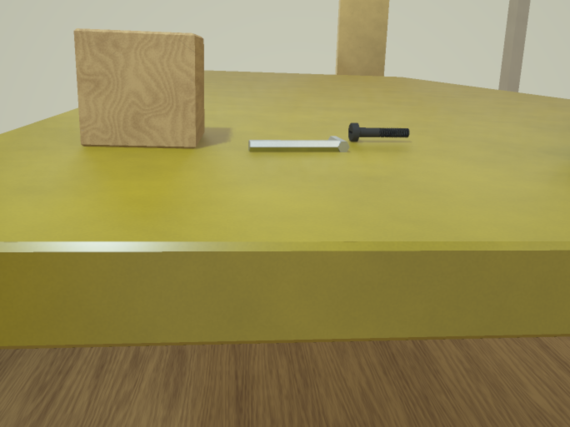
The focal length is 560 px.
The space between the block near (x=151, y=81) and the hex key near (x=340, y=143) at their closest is 1.1 inches.
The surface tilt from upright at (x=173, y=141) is 0 deg.
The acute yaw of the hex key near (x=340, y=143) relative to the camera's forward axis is 78 deg.
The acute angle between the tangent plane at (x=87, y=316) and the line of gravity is 0 deg.
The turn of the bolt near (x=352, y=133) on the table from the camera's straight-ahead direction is 80 deg.
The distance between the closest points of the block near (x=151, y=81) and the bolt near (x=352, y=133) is 3.4 inches.
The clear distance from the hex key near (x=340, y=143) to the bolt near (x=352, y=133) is 0.7 inches.
